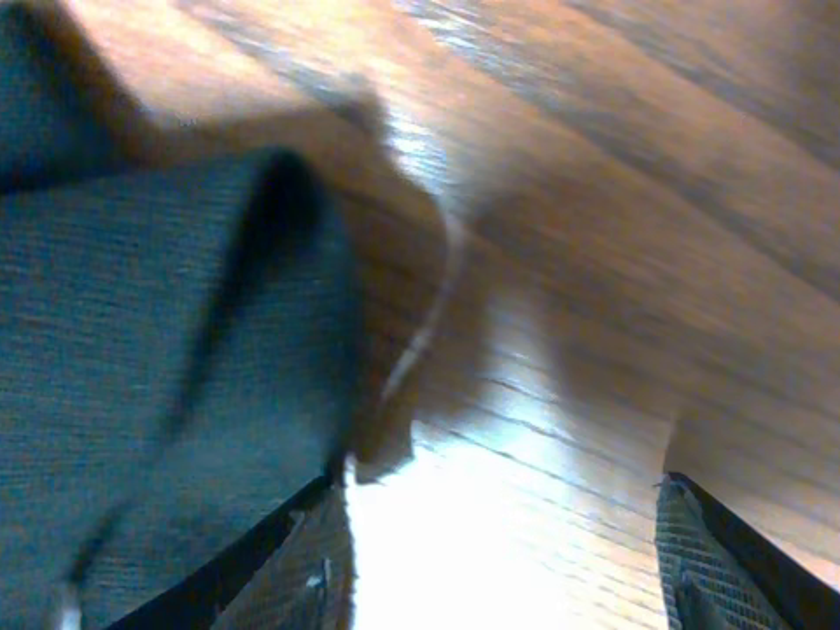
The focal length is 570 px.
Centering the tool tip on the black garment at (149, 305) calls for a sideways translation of 50 mm to the left.
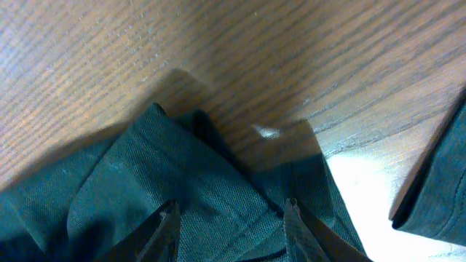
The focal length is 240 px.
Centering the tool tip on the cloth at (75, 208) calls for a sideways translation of 96 mm to the left.
